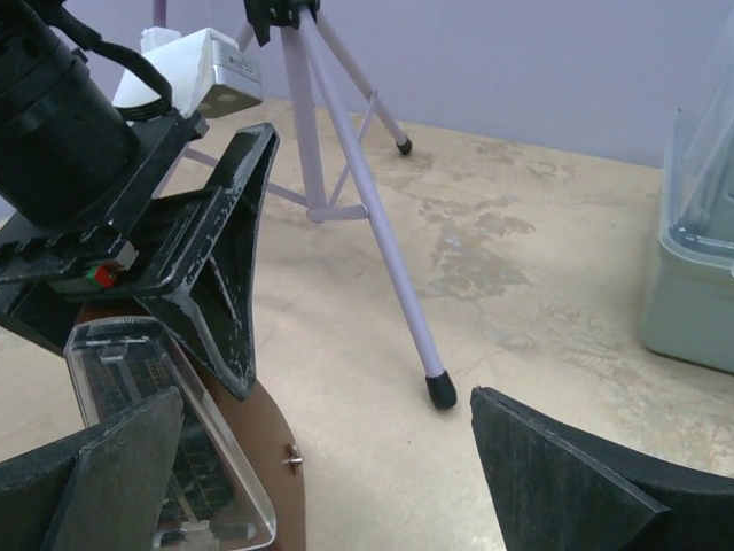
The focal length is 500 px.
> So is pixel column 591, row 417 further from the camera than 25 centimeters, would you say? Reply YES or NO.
YES
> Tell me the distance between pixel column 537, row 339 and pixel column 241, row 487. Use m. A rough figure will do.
0.28 meters
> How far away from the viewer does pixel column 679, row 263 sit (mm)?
334 millimeters
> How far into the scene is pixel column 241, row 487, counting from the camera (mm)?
231 millimeters
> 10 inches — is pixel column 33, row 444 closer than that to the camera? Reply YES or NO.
NO
